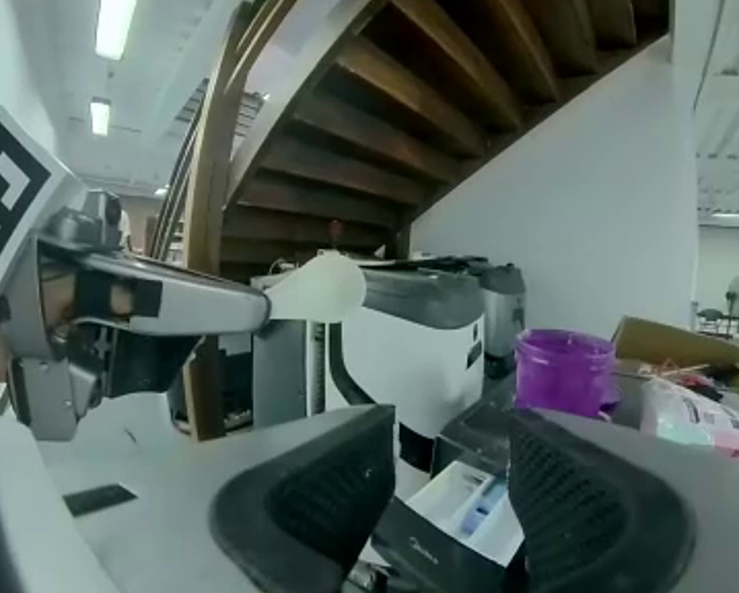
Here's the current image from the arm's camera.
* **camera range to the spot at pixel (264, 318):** 19.8 cm
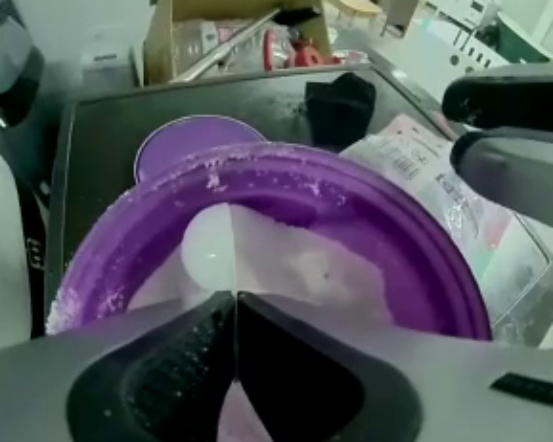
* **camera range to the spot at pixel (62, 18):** 76.1 cm
